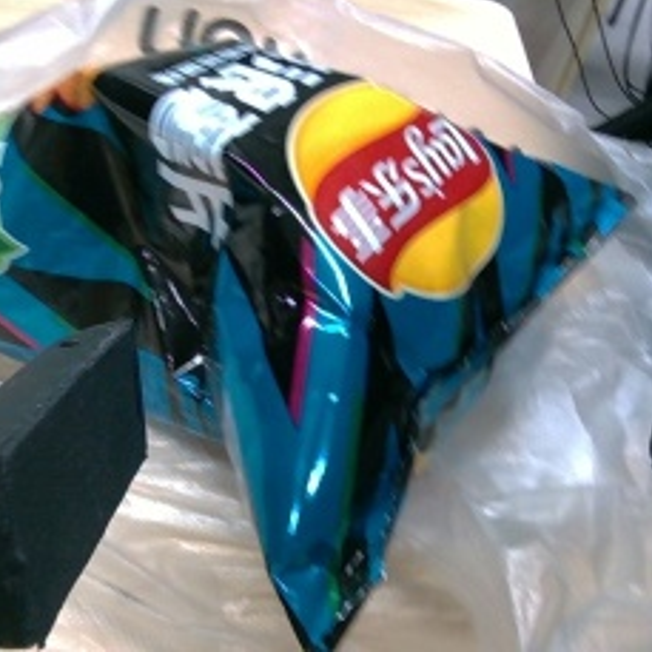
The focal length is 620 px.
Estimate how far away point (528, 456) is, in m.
0.202
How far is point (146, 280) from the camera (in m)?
0.180
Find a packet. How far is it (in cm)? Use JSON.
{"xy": [229, 197], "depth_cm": 13.4}
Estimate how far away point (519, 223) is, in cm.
15.9
